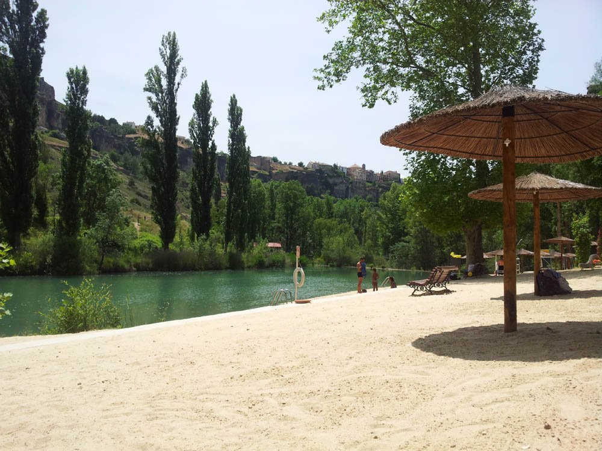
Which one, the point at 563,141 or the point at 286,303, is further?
the point at 286,303

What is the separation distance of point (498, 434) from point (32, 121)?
33532 millimetres

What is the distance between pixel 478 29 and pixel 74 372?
1868cm

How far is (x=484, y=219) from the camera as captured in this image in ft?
62.2

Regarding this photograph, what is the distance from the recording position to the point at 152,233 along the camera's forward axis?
5738 cm

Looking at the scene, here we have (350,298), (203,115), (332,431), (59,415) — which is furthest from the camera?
(203,115)

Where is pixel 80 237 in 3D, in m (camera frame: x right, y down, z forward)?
(-15.54, 0.87, 32.12)

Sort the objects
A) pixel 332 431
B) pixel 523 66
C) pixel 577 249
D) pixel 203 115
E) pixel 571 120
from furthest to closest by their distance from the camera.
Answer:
1. pixel 203 115
2. pixel 577 249
3. pixel 523 66
4. pixel 571 120
5. pixel 332 431

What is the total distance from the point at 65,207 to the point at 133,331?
28.0 meters

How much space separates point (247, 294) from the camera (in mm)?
21562

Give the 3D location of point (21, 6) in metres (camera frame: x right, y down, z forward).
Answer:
(-17.96, -14.12, 29.34)

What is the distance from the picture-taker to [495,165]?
18750 mm

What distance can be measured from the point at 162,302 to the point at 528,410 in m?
16.6

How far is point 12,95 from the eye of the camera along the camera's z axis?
28.9 metres

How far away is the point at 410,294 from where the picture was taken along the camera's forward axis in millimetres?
12617

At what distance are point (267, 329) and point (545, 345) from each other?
391cm

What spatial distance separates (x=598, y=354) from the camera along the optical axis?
4.18m

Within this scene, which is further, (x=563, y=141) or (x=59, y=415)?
(x=563, y=141)

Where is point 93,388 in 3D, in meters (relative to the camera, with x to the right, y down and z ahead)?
(-2.08, 1.63, 4.55)

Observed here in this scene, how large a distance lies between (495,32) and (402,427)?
64.0 feet

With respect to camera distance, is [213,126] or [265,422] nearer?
[265,422]

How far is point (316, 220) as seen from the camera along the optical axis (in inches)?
2876

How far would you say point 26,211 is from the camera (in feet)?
96.8
